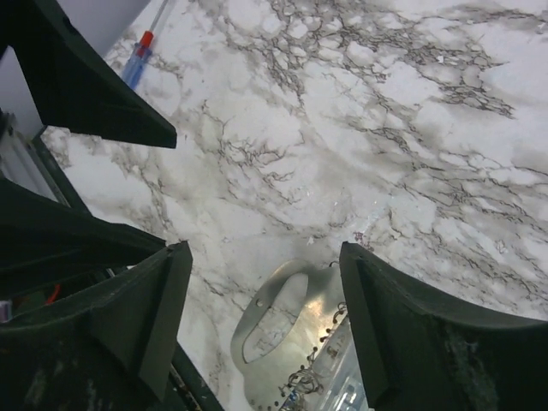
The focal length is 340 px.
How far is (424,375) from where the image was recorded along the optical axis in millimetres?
66

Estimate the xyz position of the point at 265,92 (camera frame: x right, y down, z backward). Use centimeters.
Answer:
(-1.4, -13.9, -40.5)

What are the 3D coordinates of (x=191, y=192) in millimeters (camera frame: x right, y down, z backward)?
(-103, -19, -405)

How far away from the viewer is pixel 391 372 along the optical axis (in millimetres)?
86

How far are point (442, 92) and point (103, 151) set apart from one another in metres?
0.448

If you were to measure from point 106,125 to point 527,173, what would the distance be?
32.2cm

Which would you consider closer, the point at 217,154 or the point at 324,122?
the point at 324,122

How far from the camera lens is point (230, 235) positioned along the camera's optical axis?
0.368 meters

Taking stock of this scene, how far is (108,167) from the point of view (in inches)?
18.68

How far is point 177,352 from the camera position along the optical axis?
35.5cm

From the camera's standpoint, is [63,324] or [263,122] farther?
[263,122]

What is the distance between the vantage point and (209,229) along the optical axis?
0.381m

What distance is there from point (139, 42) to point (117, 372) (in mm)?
533

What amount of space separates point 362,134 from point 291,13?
20.4cm

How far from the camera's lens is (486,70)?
0.313 metres

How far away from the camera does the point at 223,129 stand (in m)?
0.413

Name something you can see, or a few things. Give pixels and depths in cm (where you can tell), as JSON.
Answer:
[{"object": "keyring", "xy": [257, 303]}, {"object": "red-and-blue stick", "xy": [137, 56], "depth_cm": 50.0}]

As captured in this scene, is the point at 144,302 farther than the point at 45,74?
No
